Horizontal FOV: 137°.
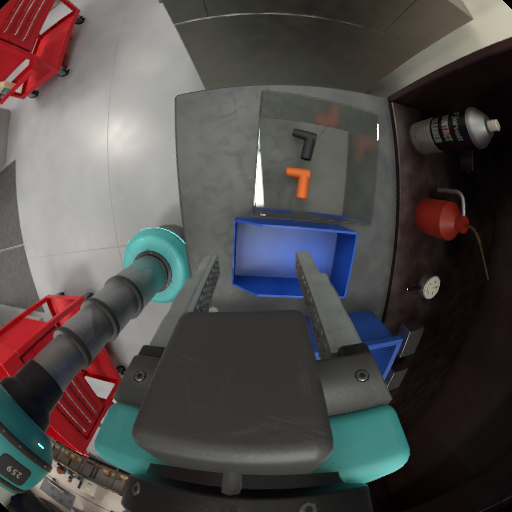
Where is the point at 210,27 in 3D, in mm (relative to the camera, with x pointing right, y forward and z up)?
(-132, 355, 662)

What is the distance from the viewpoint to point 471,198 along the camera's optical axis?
1.059 ft

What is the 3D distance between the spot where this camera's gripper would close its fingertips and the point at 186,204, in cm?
22.8

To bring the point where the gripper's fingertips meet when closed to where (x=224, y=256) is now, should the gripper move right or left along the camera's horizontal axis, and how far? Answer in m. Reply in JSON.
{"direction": "left", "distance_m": 0.055}

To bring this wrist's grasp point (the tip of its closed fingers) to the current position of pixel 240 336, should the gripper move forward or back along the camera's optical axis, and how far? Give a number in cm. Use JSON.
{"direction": "back", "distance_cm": 12.7}

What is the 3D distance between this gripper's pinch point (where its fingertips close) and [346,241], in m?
0.208

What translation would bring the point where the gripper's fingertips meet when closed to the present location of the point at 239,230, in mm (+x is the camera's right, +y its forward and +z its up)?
(-28, 184, 48)

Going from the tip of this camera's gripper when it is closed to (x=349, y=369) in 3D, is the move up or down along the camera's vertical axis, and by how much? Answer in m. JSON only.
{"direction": "down", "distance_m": 0.028}

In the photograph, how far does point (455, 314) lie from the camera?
0.418m

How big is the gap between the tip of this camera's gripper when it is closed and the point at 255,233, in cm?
19.1

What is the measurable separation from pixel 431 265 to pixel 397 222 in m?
0.151

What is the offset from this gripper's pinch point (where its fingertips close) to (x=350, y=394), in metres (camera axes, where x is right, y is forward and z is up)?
(0.025, -0.123, -0.032)

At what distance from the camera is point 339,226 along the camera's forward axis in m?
0.331

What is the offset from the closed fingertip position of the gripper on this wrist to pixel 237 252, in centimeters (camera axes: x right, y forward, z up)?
(-3.2, 19.5, 1.1)

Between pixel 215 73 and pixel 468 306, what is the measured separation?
124.1 centimetres

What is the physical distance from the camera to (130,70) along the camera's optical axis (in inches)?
34.14

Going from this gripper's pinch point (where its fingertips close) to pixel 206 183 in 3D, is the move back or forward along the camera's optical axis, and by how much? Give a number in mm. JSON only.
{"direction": "forward", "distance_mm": 163}

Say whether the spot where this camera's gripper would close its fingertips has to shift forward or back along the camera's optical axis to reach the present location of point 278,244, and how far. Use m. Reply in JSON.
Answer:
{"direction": "forward", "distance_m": 0.193}

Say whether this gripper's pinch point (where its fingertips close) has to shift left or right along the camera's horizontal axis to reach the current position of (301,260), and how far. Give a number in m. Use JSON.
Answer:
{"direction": "right", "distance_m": 0.031}

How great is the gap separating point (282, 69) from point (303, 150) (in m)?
0.687
